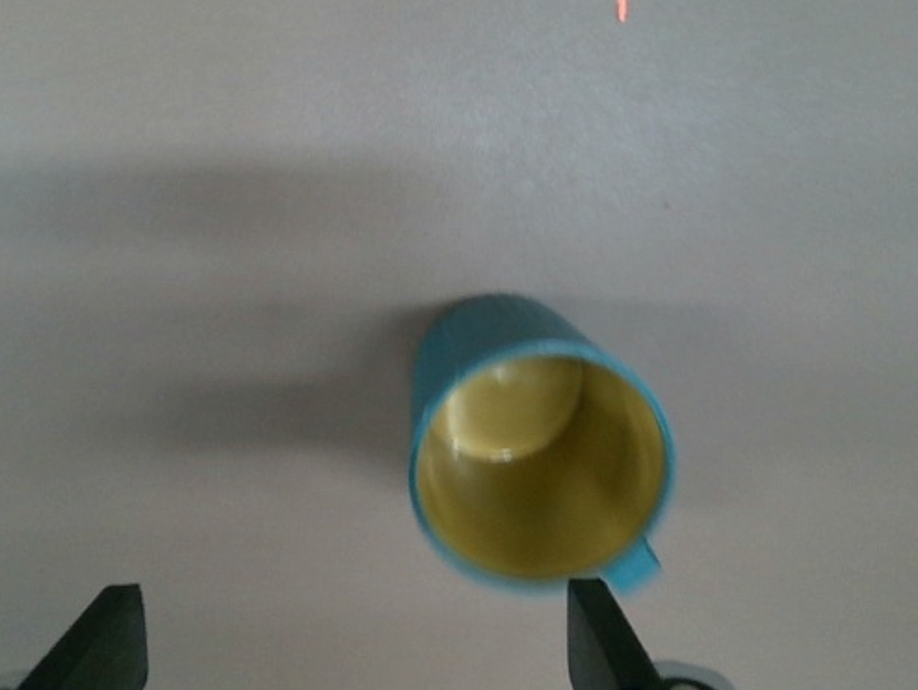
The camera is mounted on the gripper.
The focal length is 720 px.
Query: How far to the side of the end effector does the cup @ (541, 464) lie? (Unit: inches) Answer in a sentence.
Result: The left/right displacement of the cup @ (541, 464) relative to the tool tip is 2.8 inches to the right.
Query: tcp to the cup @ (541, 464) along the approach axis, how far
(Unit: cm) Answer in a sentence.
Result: In the pointing direction, the distance still to close between the jaws and the cup @ (541, 464) is 14.7 centimeters.
